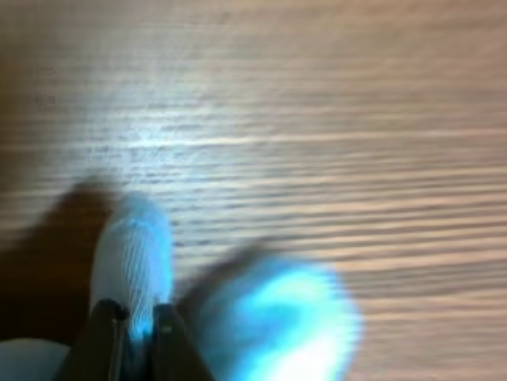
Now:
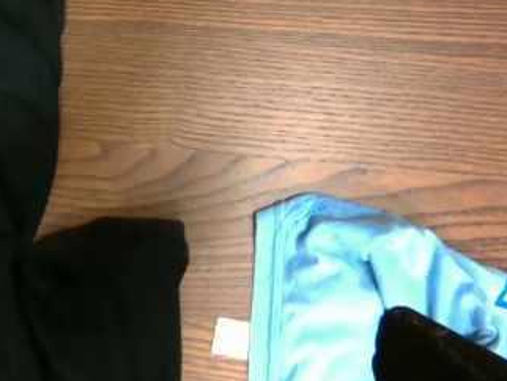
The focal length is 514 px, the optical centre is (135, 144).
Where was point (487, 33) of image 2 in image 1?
[483, 239]
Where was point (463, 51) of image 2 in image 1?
[445, 279]
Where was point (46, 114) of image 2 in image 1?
out of view
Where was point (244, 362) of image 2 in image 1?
out of view
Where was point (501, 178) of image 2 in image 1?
out of view
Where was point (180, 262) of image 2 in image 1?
out of view
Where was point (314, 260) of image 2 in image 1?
out of view
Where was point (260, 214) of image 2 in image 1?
out of view
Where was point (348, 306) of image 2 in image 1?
out of view
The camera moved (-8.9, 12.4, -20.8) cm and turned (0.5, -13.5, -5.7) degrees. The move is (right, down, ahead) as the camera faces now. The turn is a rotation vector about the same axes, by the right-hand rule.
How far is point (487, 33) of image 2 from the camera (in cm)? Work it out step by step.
Same point in image 1: (483, 239)
Lens distortion: small
With the camera's turn undone = (483, 239) rotated by (-0.5, 13.5, 5.7) degrees = (683, 314)
Shift in y = 314 - 33 = 281 px
Pixels from centre = 314 - 144 = 170 px
Depth = (focal length * move down - pixels from centre * move ahead) / shift = (514 * 12.4 - 170 * (-20.8)) / 281 = (6373.6 - (-3536)) / 281 = 9909.6 / 281 = 35.3 cm
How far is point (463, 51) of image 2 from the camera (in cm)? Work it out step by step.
Same point in image 1: (445, 279)
Lens distortion: small
With the camera's turn undone = (445, 279) rotated by (-0.5, 13.5, 5.7) degrees = (623, 354)
Shift in y = 354 - 51 = 303 px
Pixels from centre = 354 - 144 = 210 px
Depth = (focal length * move down - pixels from centre * move ahead) / shift = (514 * 12.4 - 210 * (-20.8)) / 303 = (6373.6 - (-4368)) / 303 = 10741.6 / 303 = 35.5 cm
